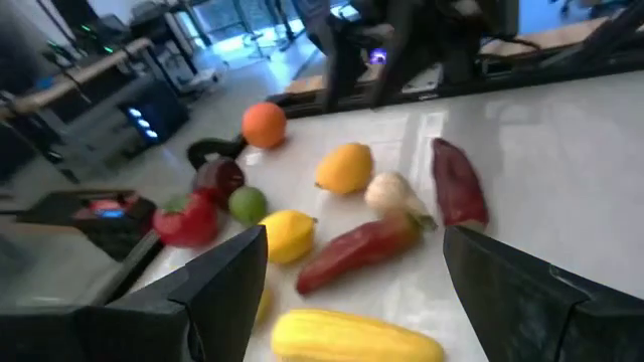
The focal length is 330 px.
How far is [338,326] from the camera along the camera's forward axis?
22.8 centimetres

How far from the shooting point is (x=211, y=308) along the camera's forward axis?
0.066 m

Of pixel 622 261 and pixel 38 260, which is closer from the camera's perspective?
pixel 622 261

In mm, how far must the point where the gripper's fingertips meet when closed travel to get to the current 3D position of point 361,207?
261

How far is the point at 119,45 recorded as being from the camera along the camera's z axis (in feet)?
10.662

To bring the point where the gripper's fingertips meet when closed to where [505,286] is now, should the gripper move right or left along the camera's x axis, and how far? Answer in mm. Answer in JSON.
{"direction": "right", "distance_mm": 32}

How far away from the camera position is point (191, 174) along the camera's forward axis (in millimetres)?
2542

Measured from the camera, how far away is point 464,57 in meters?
0.445

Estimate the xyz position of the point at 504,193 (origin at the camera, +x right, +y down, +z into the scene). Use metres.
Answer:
(0.175, 0.009, 0.316)

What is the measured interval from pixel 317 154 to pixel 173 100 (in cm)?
337.7

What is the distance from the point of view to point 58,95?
103.64 inches

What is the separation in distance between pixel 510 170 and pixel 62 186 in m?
4.059

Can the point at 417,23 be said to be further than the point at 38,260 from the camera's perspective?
No

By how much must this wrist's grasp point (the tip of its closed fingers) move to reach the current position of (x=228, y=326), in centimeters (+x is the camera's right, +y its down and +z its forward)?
(-3.2, 1.4, -3.4)

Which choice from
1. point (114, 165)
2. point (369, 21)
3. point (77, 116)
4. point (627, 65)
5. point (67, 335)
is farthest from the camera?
point (114, 165)

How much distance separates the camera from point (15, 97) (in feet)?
9.084

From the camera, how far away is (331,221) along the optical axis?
14.51 inches

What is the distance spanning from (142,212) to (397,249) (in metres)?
1.619

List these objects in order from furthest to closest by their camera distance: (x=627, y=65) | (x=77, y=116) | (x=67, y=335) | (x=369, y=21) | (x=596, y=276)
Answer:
(x=77, y=116), (x=627, y=65), (x=369, y=21), (x=596, y=276), (x=67, y=335)

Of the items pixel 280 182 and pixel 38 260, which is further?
pixel 38 260

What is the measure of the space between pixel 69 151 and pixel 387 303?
12.307 feet

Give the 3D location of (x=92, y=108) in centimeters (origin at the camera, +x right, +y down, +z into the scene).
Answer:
(-213.4, -69.6, 294.9)

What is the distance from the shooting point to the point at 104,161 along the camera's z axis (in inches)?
121.13

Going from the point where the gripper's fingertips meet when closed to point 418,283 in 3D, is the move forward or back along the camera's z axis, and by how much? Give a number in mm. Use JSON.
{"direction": "forward", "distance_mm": 167}

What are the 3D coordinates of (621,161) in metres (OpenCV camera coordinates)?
(0.273, -0.021, 0.297)

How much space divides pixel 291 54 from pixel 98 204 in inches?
118.12

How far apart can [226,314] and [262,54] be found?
15.835ft
